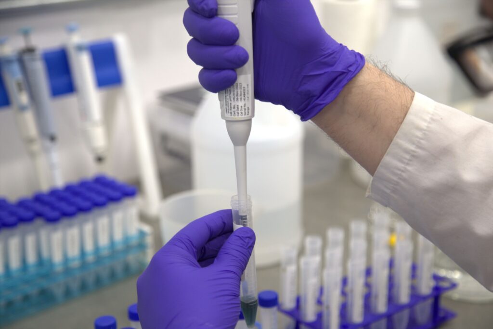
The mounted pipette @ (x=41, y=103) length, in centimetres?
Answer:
Around 24.0 cm
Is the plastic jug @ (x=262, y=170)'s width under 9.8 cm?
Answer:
Nope
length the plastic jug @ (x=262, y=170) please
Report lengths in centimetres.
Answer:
Around 25.4 cm
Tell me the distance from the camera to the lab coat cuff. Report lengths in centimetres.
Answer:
Around 86.8 cm
